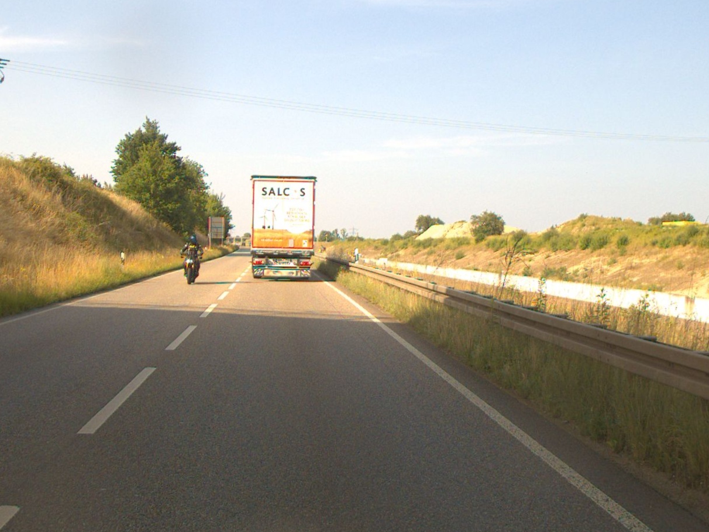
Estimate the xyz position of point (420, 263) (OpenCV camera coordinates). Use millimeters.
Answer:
(1663, -57, 23871)

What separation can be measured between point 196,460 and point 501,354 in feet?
18.2

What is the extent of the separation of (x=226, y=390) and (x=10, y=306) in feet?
36.8

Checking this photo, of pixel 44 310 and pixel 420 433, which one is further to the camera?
pixel 44 310

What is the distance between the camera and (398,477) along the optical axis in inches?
250

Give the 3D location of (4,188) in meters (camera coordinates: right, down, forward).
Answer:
(-17.45, -3.69, 46.32)

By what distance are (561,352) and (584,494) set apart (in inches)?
166

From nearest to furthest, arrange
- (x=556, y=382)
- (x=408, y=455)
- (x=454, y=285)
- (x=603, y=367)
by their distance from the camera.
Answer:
(x=408, y=455), (x=603, y=367), (x=556, y=382), (x=454, y=285)

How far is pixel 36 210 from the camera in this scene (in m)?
45.8

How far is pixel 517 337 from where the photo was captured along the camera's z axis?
12.8 m

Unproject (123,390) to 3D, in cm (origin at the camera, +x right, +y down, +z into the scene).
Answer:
(-238, 123, 968)

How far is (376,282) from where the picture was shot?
29.3 m

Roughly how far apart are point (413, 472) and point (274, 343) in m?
8.41

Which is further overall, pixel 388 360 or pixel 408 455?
pixel 388 360

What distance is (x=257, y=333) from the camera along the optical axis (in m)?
16.1

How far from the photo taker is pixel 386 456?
7.01 metres

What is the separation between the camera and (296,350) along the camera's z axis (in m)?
13.8

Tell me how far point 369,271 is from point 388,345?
17.7m

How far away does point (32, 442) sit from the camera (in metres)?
7.21

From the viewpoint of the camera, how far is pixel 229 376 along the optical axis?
11.0 metres

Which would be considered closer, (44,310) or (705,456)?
(705,456)

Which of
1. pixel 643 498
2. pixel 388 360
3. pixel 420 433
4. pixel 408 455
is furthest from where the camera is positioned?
pixel 388 360

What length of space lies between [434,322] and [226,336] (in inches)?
140
